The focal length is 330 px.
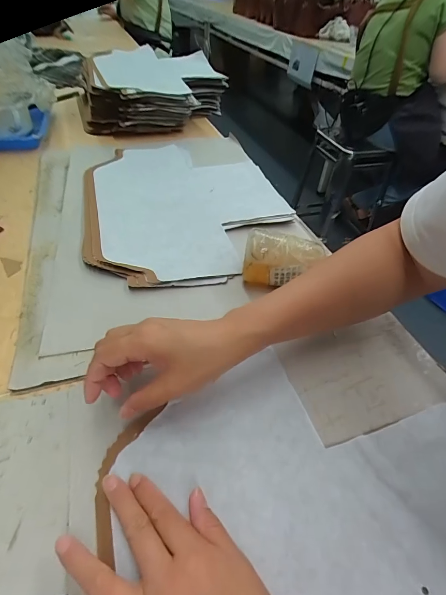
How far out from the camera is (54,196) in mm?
571

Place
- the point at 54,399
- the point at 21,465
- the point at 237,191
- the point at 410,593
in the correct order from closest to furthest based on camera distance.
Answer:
the point at 410,593 < the point at 21,465 < the point at 54,399 < the point at 237,191

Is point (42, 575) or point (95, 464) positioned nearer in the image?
point (42, 575)

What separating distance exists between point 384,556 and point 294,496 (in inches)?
2.73

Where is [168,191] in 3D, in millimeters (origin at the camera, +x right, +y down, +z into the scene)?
(-89, -175, 552)

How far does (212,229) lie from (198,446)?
31.3 centimetres

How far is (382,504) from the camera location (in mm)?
260

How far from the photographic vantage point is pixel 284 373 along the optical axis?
0.34 meters

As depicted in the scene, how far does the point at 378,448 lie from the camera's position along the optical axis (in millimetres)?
288

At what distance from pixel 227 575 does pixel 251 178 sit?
56.9cm

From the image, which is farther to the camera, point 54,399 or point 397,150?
point 397,150

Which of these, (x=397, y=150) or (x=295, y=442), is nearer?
(x=295, y=442)

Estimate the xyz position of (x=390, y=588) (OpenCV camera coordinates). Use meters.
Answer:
(0.113, 0.196, 0.225)

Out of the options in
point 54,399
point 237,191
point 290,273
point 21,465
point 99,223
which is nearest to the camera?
point 21,465

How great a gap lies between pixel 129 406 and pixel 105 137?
663 mm

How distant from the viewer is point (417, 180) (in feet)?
4.62

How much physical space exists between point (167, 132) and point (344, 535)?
78.4cm

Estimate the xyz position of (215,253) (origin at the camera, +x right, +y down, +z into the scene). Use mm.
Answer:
(-10, -62, 468)

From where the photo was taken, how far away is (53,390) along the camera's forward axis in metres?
0.32

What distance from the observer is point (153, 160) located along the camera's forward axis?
0.64m

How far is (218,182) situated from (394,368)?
41.4 cm

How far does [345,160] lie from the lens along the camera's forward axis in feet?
4.21

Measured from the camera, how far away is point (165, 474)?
270mm
